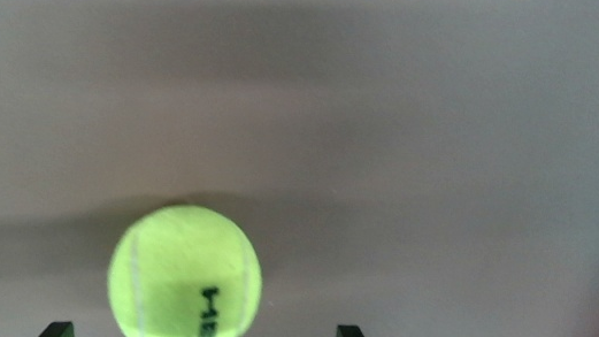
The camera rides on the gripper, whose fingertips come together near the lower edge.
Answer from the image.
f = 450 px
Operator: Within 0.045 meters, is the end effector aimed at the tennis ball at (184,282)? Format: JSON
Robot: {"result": true}
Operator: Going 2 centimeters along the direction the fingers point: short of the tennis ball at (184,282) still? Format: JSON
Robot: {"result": false}
